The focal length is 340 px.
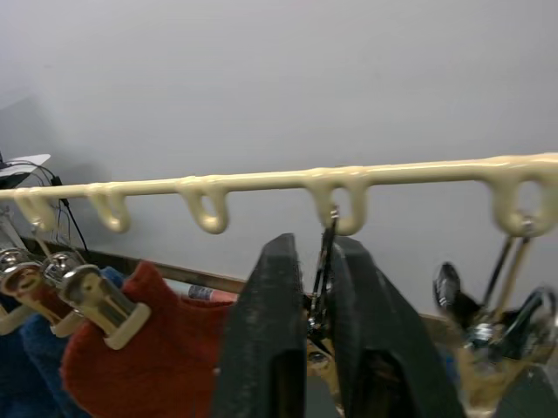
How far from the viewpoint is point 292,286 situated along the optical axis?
7.3 cm

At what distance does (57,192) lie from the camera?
0.14m

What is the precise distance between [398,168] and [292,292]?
0.05 m

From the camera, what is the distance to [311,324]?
0.280ft

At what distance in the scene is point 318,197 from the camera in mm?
104

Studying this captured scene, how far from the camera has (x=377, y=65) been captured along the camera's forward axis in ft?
2.26

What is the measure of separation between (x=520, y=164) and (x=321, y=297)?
6.6cm

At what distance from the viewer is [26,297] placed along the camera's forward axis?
0.14 metres

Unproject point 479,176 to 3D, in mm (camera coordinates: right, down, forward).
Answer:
(55, -8, 93)

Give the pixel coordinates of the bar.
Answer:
(262, 182)

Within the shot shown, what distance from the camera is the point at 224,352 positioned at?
6.3 centimetres

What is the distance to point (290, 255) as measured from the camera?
0.08 metres

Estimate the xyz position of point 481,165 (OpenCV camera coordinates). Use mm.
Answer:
(56, -11, 92)

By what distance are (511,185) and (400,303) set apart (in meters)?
0.05
